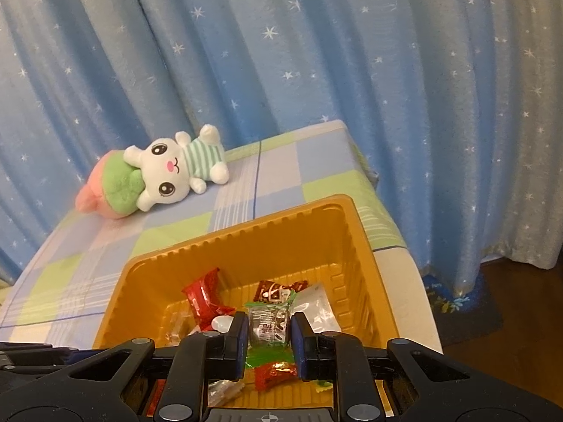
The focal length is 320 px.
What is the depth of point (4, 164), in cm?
78.5
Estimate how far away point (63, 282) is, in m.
0.527
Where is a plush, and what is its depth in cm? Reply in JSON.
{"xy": [178, 166], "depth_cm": 54.9}
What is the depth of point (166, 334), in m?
0.343
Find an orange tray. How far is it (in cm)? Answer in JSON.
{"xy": [316, 241], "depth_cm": 33.1}
